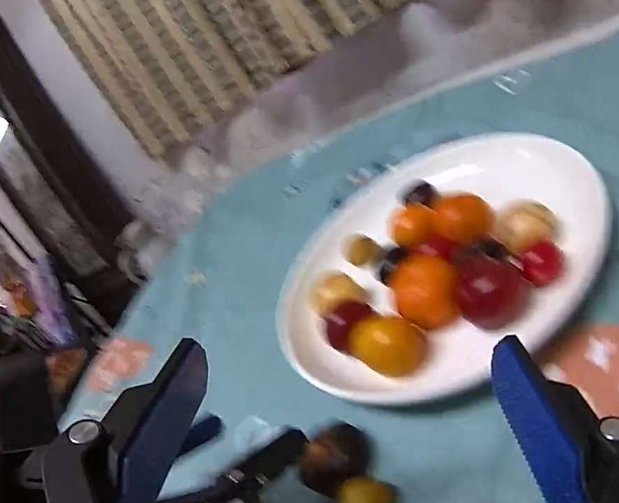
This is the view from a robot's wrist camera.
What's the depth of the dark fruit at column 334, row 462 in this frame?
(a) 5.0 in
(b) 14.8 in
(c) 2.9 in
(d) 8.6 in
d
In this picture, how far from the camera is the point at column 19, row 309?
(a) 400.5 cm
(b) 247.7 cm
b
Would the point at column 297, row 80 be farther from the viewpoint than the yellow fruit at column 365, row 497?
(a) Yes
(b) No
a
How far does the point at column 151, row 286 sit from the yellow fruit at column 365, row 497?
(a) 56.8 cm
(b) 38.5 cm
a
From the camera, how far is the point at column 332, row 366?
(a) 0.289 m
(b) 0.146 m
a
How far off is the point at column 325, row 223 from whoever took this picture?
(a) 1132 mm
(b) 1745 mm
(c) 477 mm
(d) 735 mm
c
